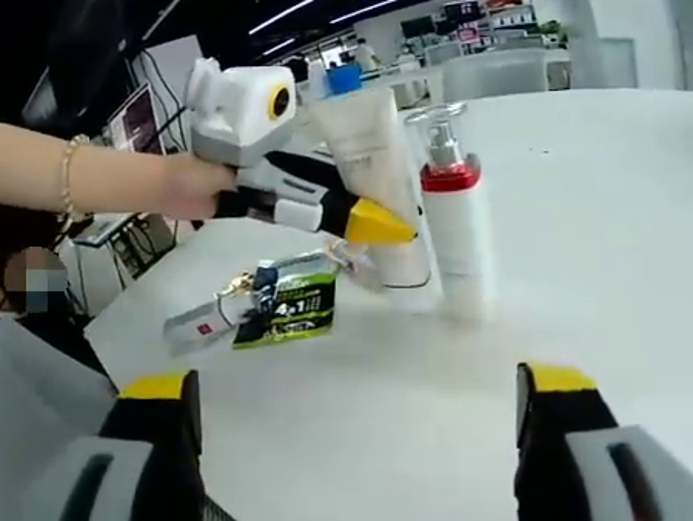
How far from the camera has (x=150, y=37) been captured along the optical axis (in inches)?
128.52

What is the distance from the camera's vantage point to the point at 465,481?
0.490ft

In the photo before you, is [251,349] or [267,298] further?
[267,298]

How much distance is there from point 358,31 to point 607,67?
4.775m

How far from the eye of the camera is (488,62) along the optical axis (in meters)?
0.982

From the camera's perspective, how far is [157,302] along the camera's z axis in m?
0.470

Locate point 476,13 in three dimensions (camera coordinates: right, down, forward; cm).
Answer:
(189.4, -355.0, 340.4)

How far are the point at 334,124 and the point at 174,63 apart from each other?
4.999 m

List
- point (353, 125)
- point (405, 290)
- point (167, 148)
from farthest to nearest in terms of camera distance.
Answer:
point (167, 148), point (405, 290), point (353, 125)

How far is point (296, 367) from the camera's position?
276 millimetres

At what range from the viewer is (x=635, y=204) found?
0.265m

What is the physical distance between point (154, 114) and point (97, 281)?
1422 millimetres

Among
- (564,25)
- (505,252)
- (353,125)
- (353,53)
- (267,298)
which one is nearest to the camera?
(353,125)

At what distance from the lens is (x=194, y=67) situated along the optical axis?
6.78 inches

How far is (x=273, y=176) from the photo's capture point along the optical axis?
8.74 inches

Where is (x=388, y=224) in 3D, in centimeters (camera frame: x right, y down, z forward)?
(2.8, -2.4, 21.5)

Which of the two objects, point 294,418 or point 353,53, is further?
point 353,53

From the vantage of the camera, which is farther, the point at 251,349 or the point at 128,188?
the point at 251,349

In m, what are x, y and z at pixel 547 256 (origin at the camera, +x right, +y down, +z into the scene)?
(0.195, 0.001, 0.272)

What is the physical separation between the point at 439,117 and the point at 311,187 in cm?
9.9

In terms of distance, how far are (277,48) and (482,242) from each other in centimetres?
581.3

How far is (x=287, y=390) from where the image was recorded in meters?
0.256

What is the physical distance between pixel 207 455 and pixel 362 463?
5.17 inches
